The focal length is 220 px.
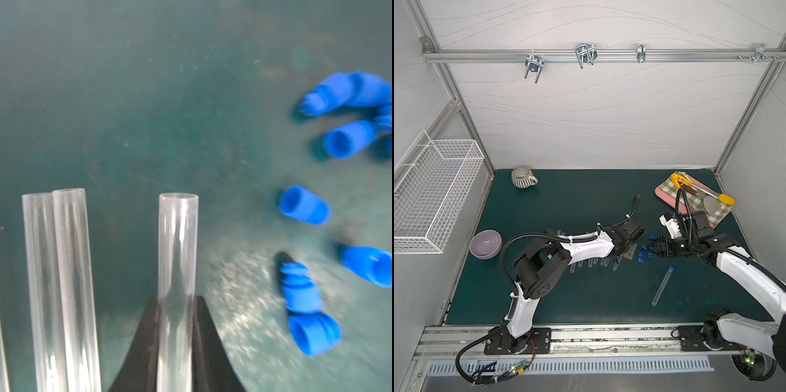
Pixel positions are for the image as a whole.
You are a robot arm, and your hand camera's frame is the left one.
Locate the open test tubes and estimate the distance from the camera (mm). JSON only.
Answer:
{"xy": [67, 278], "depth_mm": 108}

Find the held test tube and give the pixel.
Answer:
(176, 271)

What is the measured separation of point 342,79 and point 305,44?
1.18 inches

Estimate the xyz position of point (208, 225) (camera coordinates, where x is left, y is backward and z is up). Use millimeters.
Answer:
(-6, -119, -14)

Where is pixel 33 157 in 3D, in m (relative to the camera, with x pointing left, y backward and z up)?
(0.086, -0.107, 0.019)

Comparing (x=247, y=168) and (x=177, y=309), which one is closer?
(x=177, y=309)

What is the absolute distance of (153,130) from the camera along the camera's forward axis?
0.116 meters

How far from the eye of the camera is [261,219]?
0.402 ft

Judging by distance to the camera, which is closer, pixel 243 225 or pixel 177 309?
pixel 177 309

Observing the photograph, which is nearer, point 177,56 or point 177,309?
point 177,309

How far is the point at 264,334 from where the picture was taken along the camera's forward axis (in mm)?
121

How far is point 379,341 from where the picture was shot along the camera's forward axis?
12.9 cm

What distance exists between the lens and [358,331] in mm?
128

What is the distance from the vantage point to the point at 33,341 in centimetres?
10.5

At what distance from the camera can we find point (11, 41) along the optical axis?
107 mm

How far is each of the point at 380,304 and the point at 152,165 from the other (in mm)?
142

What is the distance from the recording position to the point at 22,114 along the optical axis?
107mm

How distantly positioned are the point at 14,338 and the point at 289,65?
0.199 meters

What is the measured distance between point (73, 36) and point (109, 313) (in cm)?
14.0
